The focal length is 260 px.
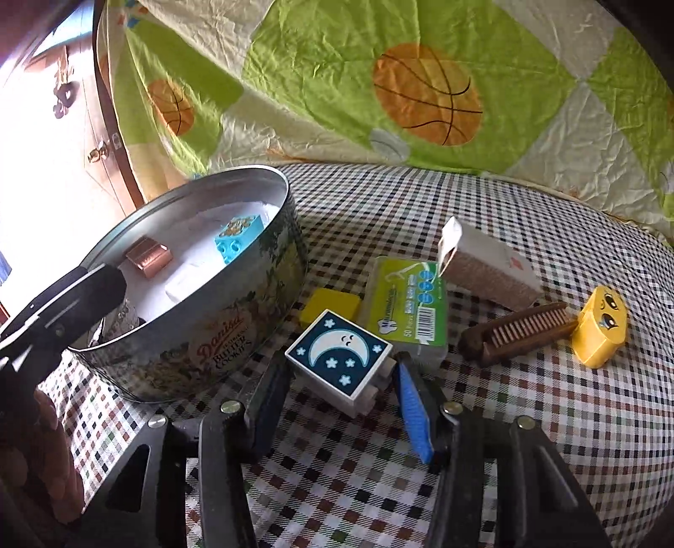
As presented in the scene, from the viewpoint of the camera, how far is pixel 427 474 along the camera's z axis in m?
0.097

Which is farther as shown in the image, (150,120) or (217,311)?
(150,120)

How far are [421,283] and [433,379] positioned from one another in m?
0.059

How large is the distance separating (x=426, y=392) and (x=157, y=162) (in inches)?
30.03

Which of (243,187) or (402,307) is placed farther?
(243,187)

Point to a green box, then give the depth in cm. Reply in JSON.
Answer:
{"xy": [407, 306], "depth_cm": 14.4}

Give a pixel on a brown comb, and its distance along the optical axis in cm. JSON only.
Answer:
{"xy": [518, 333], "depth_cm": 13.3}

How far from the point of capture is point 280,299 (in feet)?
0.558

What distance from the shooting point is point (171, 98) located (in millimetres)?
346

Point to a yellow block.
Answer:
(333, 306)

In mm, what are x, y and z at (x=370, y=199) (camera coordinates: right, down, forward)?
(37, -112, 305)

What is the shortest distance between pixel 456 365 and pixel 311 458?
9.7 cm

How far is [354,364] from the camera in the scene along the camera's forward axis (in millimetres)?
104

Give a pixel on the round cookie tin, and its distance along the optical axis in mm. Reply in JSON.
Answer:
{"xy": [219, 337], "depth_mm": 133}

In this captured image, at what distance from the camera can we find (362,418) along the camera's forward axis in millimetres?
124

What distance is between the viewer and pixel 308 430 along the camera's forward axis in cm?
12.2

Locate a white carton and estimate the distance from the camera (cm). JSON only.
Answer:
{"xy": [485, 270], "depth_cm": 14.2}

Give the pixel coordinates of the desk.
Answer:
(604, 436)

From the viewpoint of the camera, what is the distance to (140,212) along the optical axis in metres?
0.256

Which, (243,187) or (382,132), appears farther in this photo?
(382,132)

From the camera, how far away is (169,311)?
103 millimetres

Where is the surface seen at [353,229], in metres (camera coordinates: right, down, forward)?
(0.014, -0.061, 0.256)
